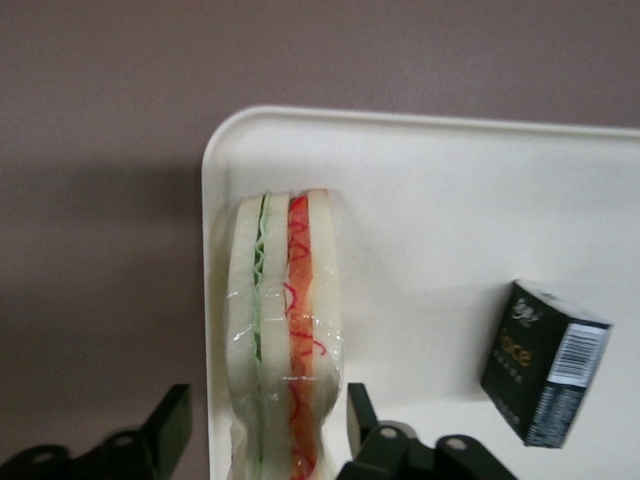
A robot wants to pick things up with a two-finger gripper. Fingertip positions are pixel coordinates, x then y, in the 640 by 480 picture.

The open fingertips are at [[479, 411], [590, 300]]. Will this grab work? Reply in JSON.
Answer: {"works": true}

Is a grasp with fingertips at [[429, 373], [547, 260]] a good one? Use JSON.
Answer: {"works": false, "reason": "slips"}

